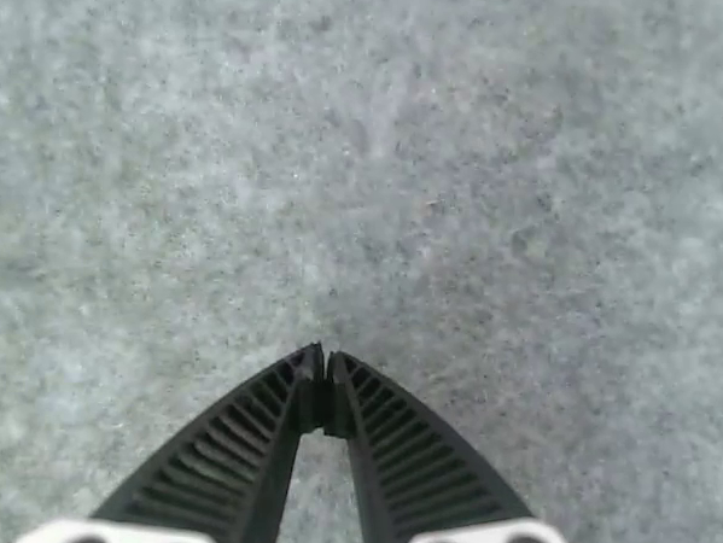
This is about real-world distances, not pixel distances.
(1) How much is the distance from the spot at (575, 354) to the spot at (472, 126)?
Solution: 6.3 cm
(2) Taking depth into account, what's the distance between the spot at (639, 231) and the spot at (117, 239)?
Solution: 13.5 cm
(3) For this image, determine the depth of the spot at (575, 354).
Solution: 13.9 cm
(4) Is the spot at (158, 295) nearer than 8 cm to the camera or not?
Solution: No
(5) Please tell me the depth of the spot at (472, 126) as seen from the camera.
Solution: 13.9 cm
